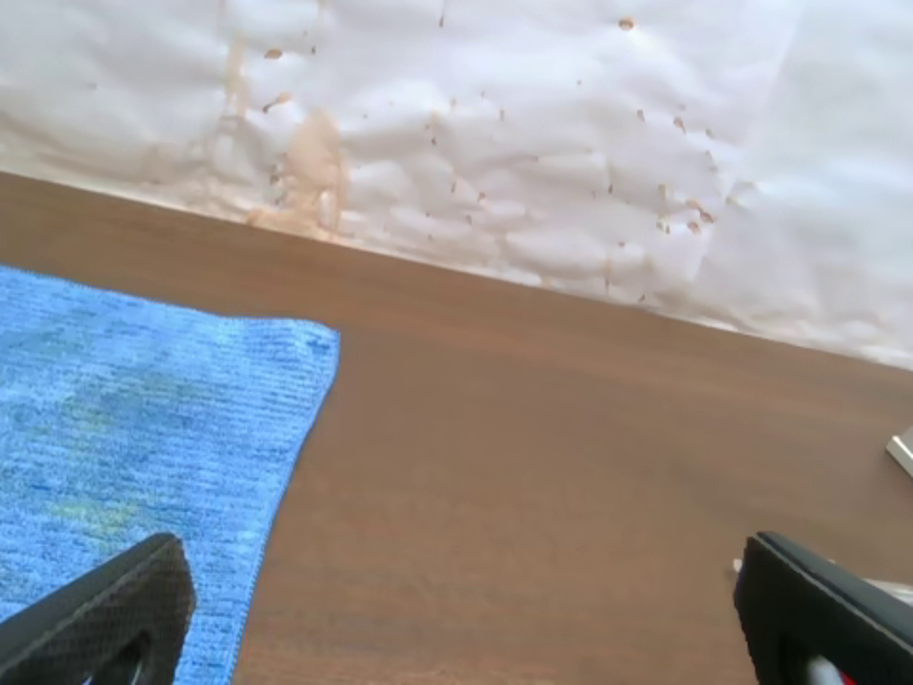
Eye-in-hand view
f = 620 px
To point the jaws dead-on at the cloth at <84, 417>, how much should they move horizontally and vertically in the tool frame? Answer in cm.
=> Left by 21 cm, then down by 11 cm.
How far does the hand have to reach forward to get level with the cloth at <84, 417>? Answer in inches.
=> 8 in.
